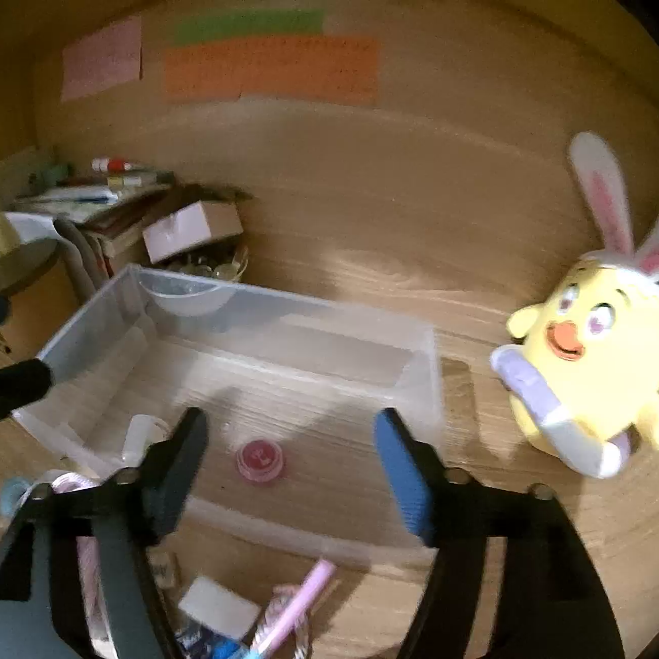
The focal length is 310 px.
> Would the small pink jar go between two walls 20 mm apart? (Y/N)
N
> Please identify which of the wood desk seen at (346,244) and the small white tube is nearest the camera.
the small white tube
> Which is nearer to the camera, would you say: the pink pen or the small pink jar?
the pink pen
